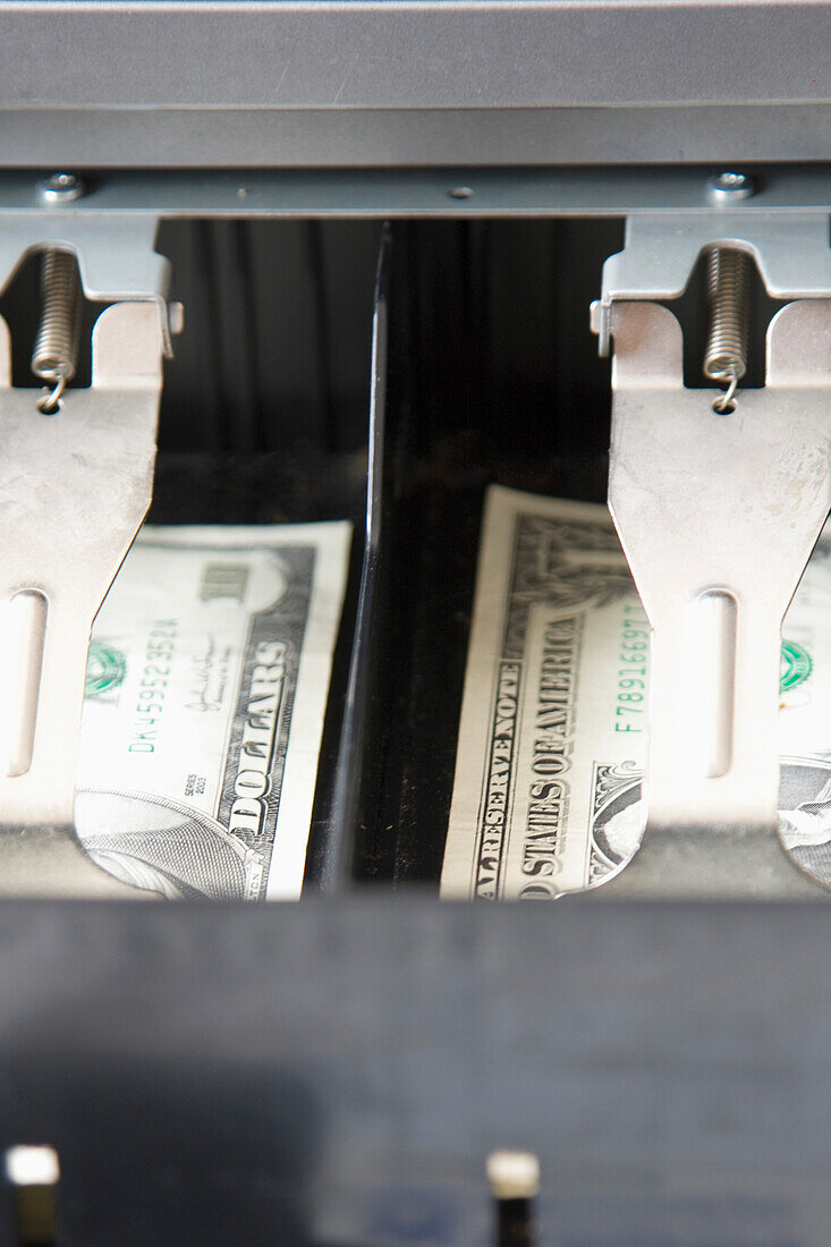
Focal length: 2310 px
the spring at 727,322 measured length ... 2.4cm
d(the serial number at 633,671, the hundred dollar bill at 211,707) ... 6.8cm
the spring at 727,322 span across ... 0.6cm
the serial number at 633,671 depth ... 37.3cm
